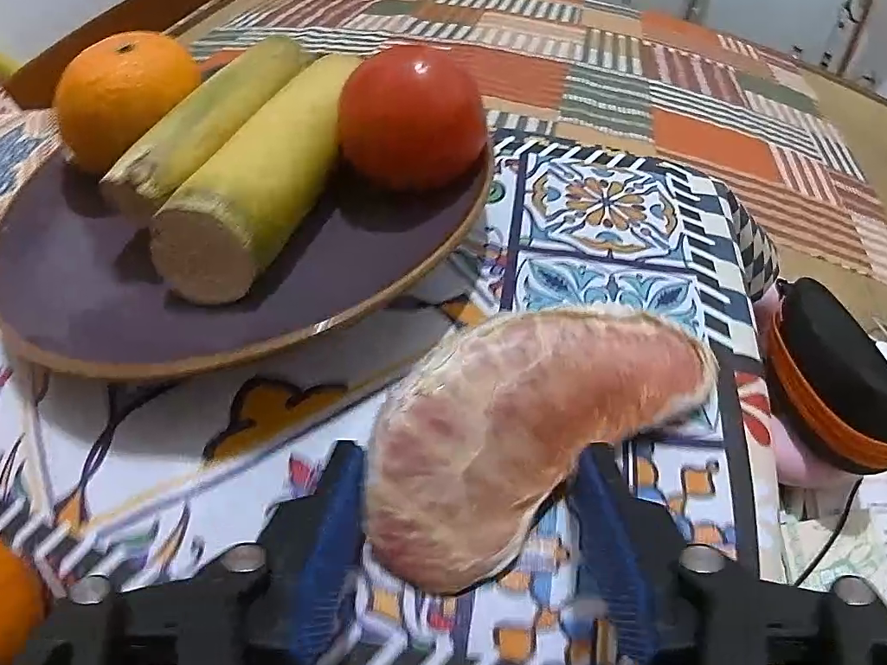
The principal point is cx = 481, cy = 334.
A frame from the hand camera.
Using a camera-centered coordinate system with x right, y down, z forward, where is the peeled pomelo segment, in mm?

(7, 18, 116)

